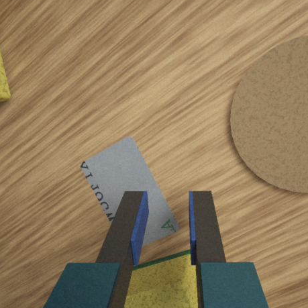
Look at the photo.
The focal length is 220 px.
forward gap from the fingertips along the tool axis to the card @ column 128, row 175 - 1.3 in
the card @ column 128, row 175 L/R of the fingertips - Left
